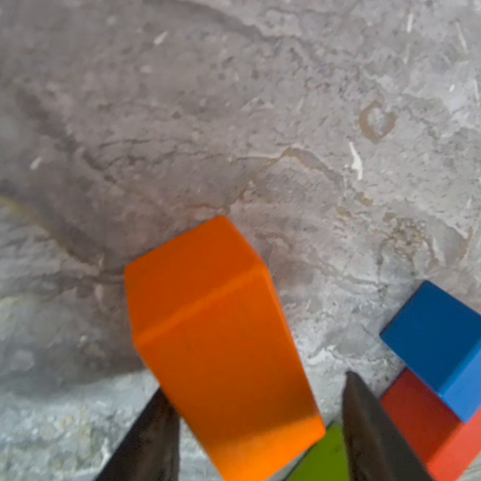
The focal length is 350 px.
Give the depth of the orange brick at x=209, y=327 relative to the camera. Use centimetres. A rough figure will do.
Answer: approx. 7 cm
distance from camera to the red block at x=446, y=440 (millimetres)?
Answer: approx. 133 mm
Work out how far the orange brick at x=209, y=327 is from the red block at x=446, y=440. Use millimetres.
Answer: approx. 119 mm
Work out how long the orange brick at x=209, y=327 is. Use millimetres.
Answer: approx. 61 mm
